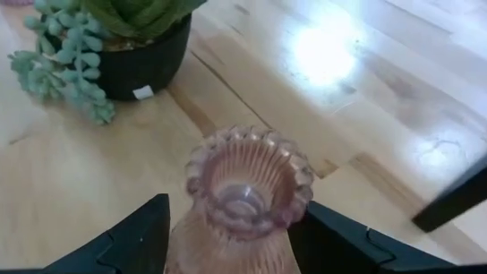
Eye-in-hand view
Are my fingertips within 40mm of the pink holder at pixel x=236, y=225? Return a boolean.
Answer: True
